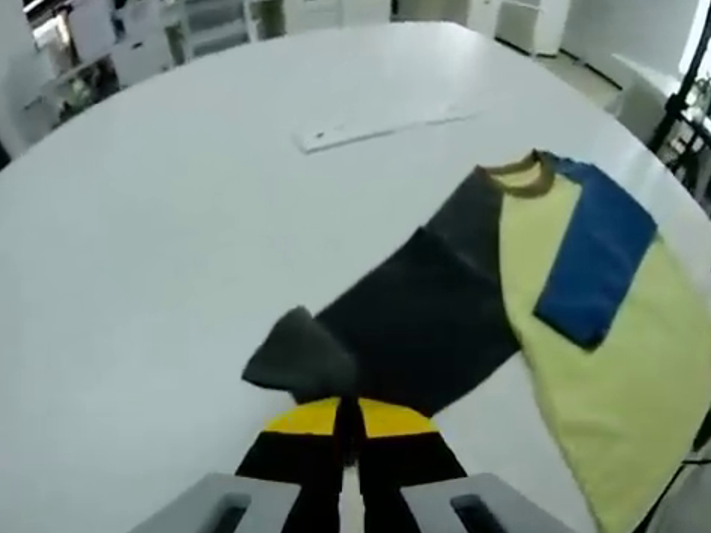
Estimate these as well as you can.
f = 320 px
Which one is more in the foreground, the spot at pixel (125, 348) or the spot at pixel (143, 425)?
=> the spot at pixel (143, 425)
How far back is the spot at pixel (186, 27) relative to the spot at pixel (202, 252), as seen by the camera (centimeters)?
=> 104.8 cm
Work out which of the spot at pixel (265, 307) and the spot at pixel (390, 101) is closer to the camera.
=> the spot at pixel (265, 307)
How far off is the spot at pixel (136, 380) from whoever took this picture (centimeters)?
=> 22.2 cm
Tell me the distance between the spot at pixel (390, 101) and the spot at pixel (186, 27). (Unit: centimeters)
=> 185.5 cm
